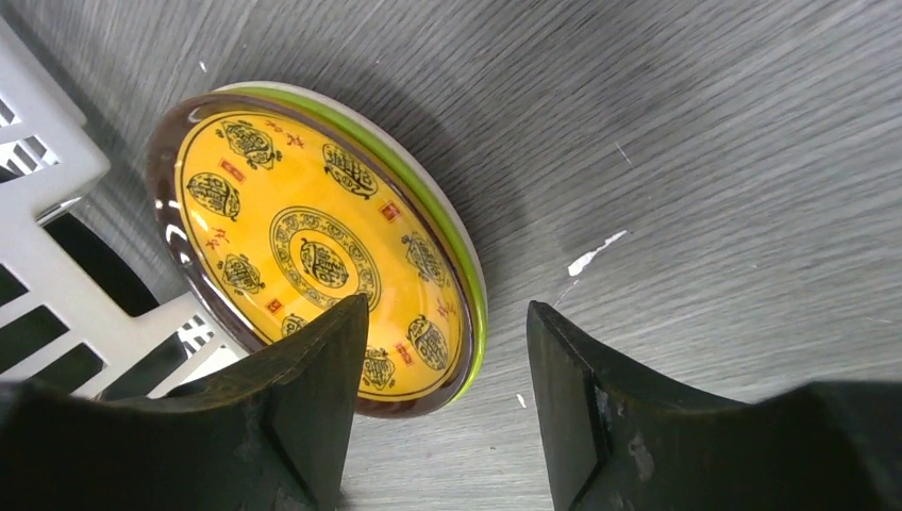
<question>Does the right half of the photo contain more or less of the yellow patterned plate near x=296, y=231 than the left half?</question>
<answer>less</answer>
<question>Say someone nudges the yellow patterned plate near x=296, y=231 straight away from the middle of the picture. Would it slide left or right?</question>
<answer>left</answer>
